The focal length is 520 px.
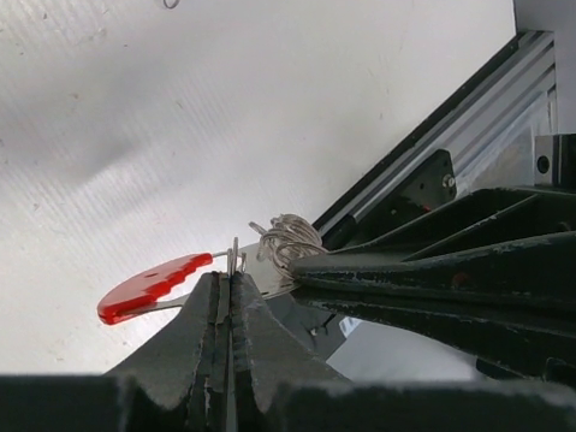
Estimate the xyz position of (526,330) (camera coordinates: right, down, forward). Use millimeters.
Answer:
(60, 29, 139)

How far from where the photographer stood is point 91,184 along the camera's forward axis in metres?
0.34

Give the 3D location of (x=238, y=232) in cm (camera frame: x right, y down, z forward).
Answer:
(-4.1, 1.4, 42.8)

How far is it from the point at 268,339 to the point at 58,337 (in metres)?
0.31

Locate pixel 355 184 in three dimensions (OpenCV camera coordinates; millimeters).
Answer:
(62, -29, 502)

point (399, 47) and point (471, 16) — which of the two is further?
point (471, 16)

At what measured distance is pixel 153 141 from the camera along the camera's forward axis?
35.3cm

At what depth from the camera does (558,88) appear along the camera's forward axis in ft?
2.25

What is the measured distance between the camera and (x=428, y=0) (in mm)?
486

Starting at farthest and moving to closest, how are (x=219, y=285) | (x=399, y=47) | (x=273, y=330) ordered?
(x=399, y=47) > (x=219, y=285) > (x=273, y=330)

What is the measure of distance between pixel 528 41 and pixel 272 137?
0.39m

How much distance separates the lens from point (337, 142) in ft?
1.54

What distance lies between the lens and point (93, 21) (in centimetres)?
30.3

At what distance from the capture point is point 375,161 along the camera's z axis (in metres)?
0.51

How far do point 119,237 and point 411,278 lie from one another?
258 mm

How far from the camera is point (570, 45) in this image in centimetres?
63.3

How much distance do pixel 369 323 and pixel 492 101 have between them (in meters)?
0.28

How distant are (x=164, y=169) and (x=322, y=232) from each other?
0.596 ft

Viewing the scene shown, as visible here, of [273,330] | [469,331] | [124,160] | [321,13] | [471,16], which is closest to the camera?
[273,330]

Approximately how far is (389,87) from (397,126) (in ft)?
0.14

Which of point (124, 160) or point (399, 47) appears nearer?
point (124, 160)

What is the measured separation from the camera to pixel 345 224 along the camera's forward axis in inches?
19.98

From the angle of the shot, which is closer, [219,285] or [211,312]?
[211,312]
